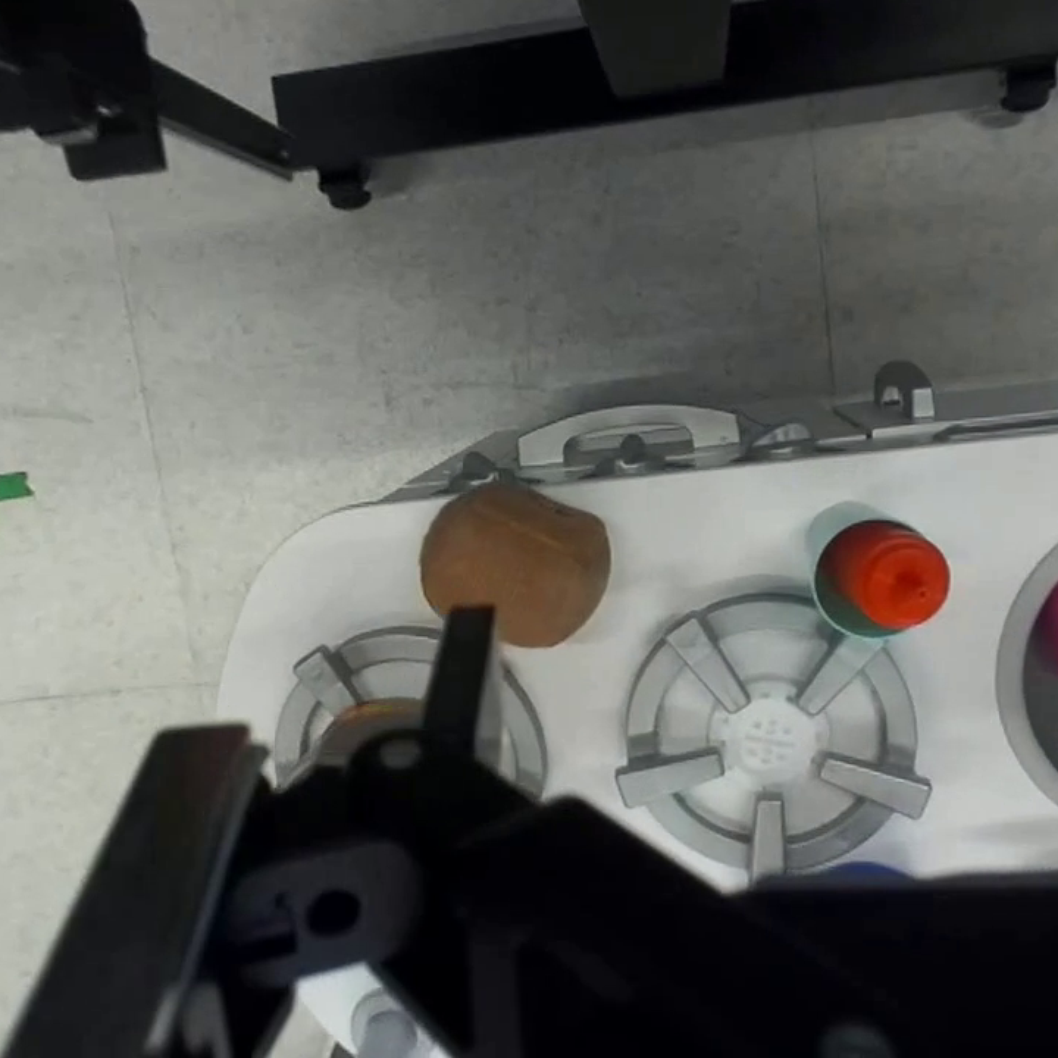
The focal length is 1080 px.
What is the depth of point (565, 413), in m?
0.954
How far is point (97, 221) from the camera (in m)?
0.952
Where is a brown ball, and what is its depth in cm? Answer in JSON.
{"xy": [516, 548], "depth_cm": 43.2}
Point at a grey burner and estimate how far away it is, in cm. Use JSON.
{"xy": [770, 729], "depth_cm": 49.4}
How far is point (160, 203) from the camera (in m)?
0.945
